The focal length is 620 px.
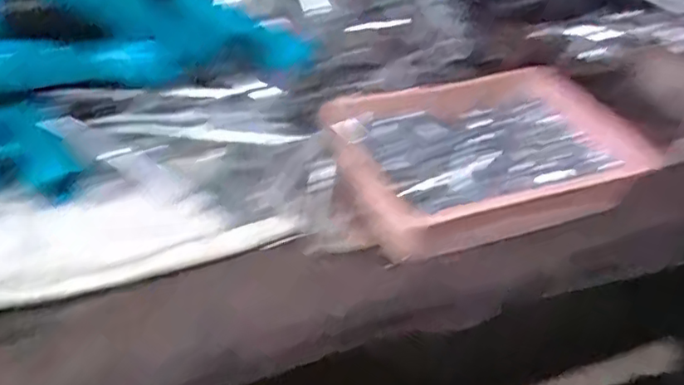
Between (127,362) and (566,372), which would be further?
(566,372)

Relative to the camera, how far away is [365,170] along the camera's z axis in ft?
1.361

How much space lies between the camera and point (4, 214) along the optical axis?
396 millimetres

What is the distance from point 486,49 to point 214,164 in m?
0.348

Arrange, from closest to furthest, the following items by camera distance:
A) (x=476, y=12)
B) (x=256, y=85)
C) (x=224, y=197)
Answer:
(x=224, y=197)
(x=256, y=85)
(x=476, y=12)

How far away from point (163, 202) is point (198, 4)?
175mm

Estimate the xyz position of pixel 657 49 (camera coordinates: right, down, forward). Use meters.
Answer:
(0.305, -0.139, 0.597)

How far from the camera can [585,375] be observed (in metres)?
1.004

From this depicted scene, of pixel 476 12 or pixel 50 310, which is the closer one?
pixel 50 310

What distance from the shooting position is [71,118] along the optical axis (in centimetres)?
44.0

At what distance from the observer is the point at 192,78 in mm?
489

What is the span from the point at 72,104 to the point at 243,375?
23.2 cm

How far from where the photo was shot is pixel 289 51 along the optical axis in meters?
0.492

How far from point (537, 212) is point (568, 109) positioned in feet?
0.434

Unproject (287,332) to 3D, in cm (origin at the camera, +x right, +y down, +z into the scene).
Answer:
(-3.3, 8.4, 36.9)

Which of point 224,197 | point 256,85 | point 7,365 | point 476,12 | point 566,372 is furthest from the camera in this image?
point 566,372

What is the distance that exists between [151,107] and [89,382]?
0.213m

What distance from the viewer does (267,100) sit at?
1.543 ft

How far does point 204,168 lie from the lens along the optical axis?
16.98 inches

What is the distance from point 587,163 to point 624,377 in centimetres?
70.4

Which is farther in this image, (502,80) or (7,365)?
(502,80)

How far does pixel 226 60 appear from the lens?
49.3cm

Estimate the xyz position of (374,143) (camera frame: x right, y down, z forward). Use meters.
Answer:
(0.023, -0.035, 0.439)
